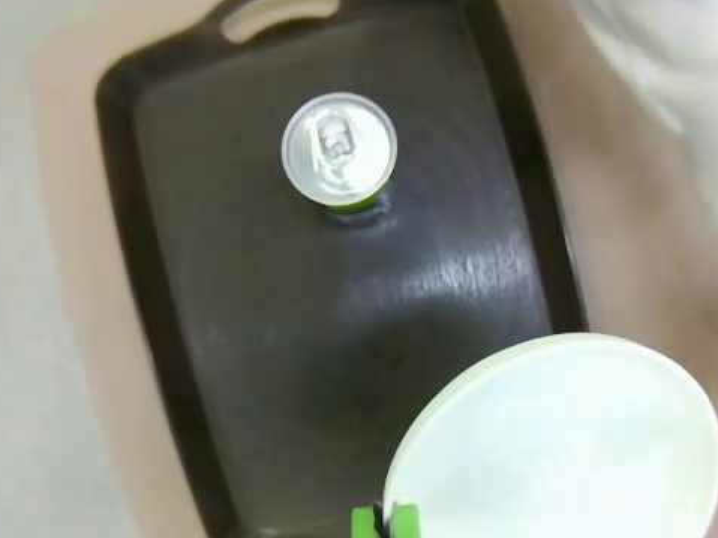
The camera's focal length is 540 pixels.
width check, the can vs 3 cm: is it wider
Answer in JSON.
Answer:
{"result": true}
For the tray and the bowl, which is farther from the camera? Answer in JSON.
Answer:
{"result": "tray"}
